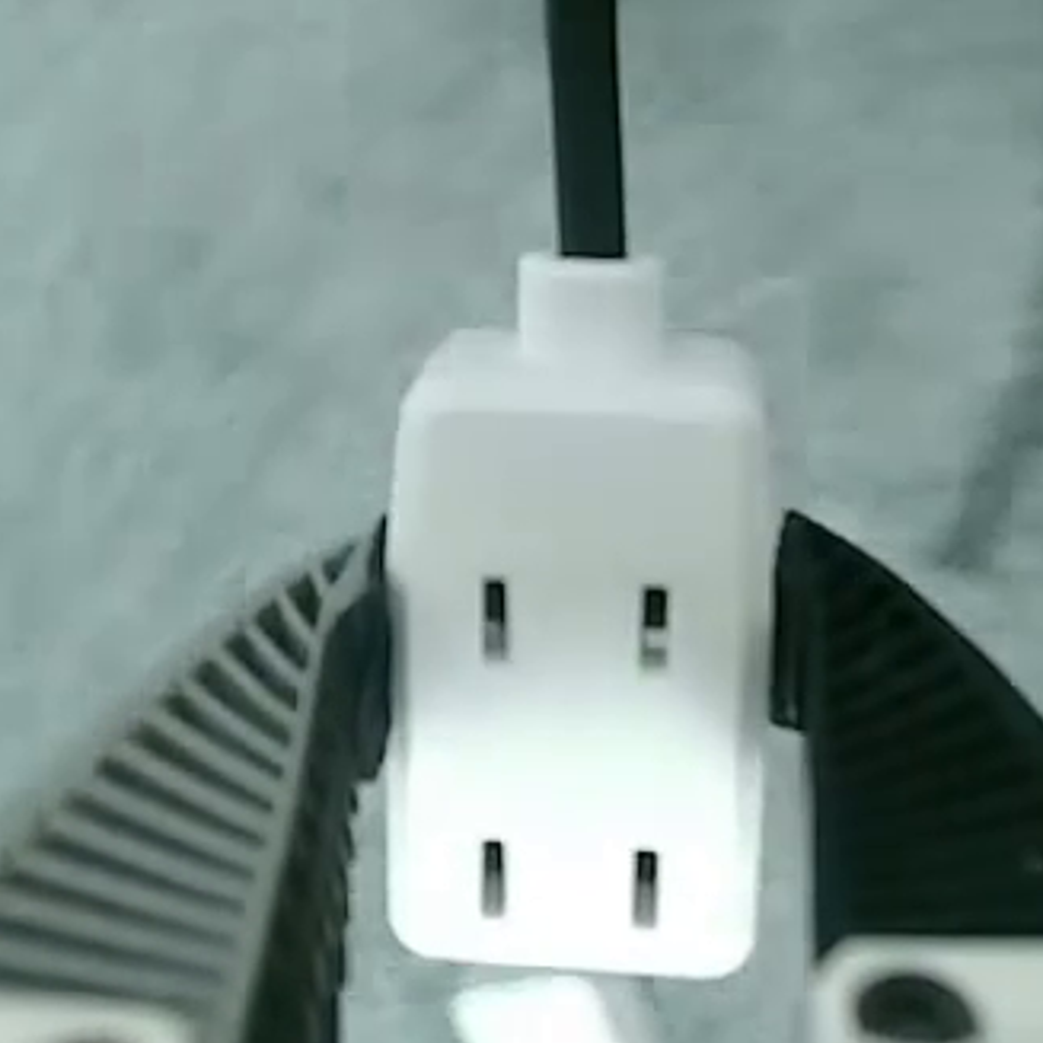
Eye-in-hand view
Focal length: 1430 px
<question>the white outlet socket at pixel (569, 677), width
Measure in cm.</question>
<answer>3.0 centimeters</answer>
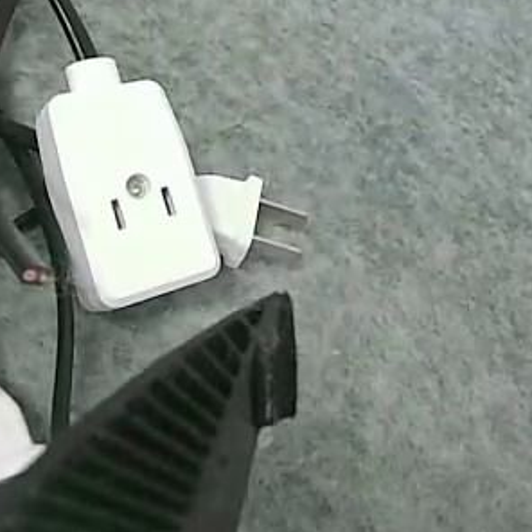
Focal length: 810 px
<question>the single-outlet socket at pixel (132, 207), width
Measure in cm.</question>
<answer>3.4 centimeters</answer>
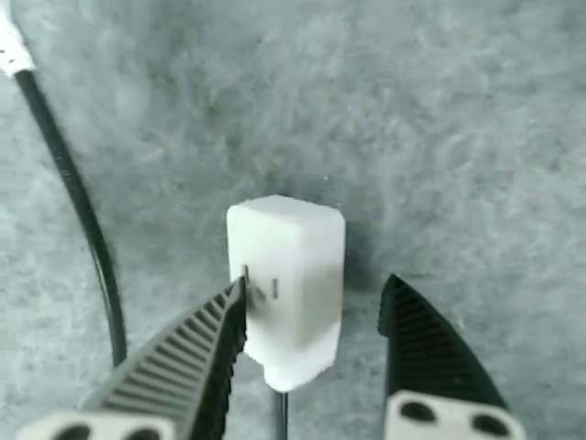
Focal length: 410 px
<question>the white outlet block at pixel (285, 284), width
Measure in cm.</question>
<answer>2.8 centimeters</answer>
